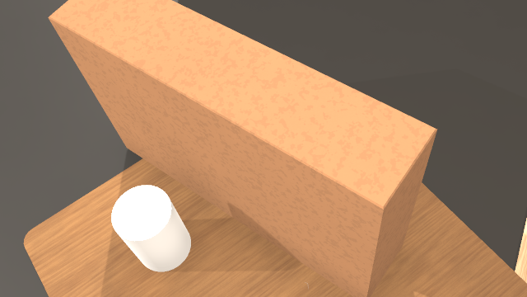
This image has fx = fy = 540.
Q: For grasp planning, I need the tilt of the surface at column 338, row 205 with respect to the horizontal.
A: 90 degrees
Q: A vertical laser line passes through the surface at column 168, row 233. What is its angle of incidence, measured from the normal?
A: 90 degrees
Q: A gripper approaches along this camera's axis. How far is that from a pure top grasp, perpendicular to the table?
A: 32 degrees
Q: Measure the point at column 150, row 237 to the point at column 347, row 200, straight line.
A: 0.156 metres
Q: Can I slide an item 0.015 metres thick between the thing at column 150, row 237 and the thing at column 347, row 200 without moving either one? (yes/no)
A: yes
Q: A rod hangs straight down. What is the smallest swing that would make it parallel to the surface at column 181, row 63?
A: 90 degrees
